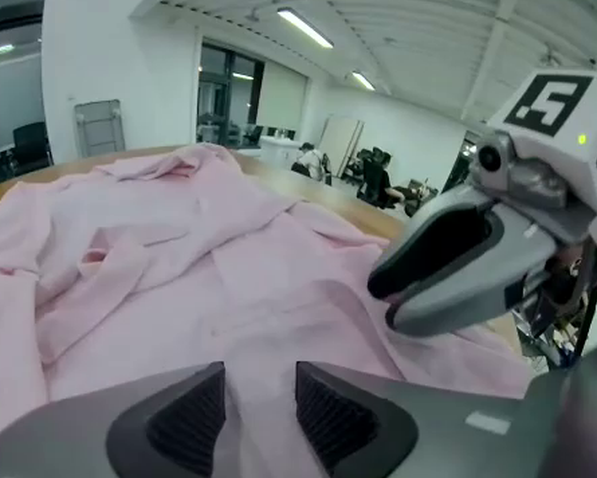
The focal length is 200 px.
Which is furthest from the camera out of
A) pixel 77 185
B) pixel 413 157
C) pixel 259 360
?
pixel 413 157

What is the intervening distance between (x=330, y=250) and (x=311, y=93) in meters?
6.635

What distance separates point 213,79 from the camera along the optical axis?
3.296 metres

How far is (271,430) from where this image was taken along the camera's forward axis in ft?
0.233

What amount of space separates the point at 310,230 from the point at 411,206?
3.765 m

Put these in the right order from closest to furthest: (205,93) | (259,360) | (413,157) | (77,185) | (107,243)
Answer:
(259,360) → (107,243) → (77,185) → (205,93) → (413,157)

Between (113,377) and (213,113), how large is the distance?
4.911 meters

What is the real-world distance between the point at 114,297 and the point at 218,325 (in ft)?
0.246

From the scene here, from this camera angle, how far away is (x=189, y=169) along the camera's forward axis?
32.2cm

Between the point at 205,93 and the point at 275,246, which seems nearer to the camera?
the point at 275,246

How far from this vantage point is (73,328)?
6.7 cm

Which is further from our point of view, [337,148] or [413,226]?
[337,148]

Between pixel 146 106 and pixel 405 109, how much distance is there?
600.8 cm

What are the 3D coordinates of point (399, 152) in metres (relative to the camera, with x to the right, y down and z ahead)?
(2.848, -2.432, 5.465)

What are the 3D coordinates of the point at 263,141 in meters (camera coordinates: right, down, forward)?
(-0.674, -2.073, 4.103)

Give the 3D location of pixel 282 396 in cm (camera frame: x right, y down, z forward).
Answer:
(-0.5, 8.3, 8.8)

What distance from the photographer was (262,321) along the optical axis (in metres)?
0.123

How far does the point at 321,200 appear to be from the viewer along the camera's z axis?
0.394 metres

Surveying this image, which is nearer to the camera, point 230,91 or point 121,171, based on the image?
point 121,171

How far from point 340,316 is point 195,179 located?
0.996ft

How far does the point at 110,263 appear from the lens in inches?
4.09

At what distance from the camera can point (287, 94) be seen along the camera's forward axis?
4.931m

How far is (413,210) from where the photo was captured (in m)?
3.346
